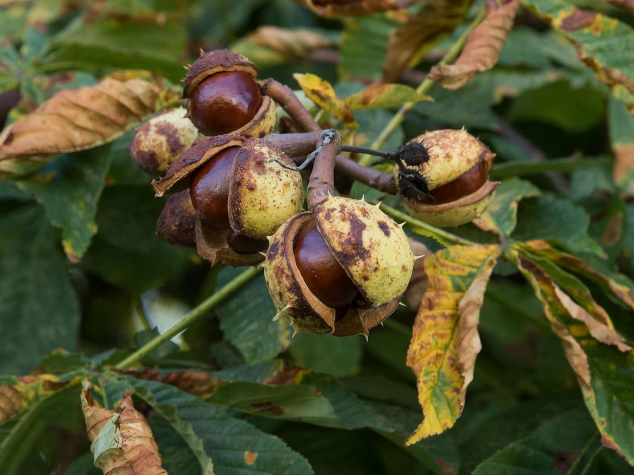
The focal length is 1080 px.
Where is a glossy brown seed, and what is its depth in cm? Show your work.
Pixel: (321, 269)
Edge pixels: (300, 229), (344, 306)
Size in the image = √((344 - 300)² + (306 - 229)²) = 89 px
True size ≈ 2.8 cm
Distance from the camera = focal length × true size / size in the image = 1080 × 2.8 / 89 = 34.0 cm
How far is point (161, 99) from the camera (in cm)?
46.3
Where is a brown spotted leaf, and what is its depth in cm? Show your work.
Pixel: (447, 334)
Edge pixels: (428, 435), (464, 246)
Size in the image = √((464 - 428)² + (435 - 246)²) = 192 px
True size ≈ 7.2 cm
Distance from the camera = focal length × true size / size in the image = 1080 × 7.2 / 192 = 40.5 cm
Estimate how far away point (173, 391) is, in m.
0.429
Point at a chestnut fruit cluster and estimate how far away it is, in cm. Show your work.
Pixel: (270, 196)
Edge pixels: (137, 135), (465, 222)
Size in the image = √((465 - 137)² + (222 - 135)²) = 339 px
True size ≈ 11.3 cm
Distance from the camera = focal length × true size / size in the image = 1080 × 11.3 / 339 = 36.0 cm
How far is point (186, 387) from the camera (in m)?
0.439
